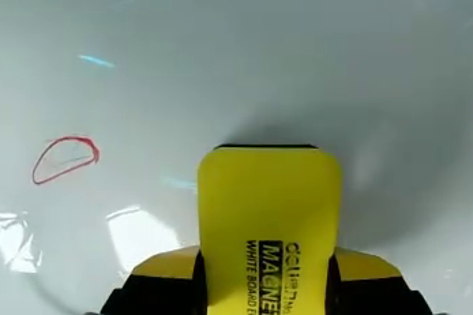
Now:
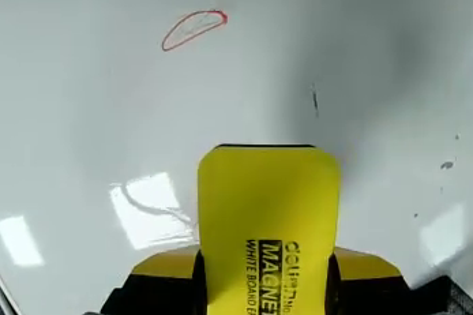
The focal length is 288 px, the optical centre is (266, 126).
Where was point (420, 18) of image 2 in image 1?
[440, 163]
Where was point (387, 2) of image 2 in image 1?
[382, 136]
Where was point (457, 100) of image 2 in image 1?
[468, 284]
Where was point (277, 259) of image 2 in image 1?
moved
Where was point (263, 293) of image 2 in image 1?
moved
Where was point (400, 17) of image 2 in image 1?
[401, 164]
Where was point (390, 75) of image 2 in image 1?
hidden
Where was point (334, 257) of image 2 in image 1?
on the gripper
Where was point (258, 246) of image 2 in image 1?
moved
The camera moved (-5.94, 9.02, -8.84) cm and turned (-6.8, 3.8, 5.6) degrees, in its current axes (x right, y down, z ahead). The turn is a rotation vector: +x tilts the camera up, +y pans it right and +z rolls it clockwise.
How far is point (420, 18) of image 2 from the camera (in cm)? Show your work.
Same point in image 1: (440, 163)
Lens distortion: too large to triangulate
Depth by eye ≈ 21.4 cm
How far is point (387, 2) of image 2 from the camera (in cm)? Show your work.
Same point in image 1: (382, 136)
Lens distortion: too large to triangulate
Depth by eye ≈ 21.1 cm
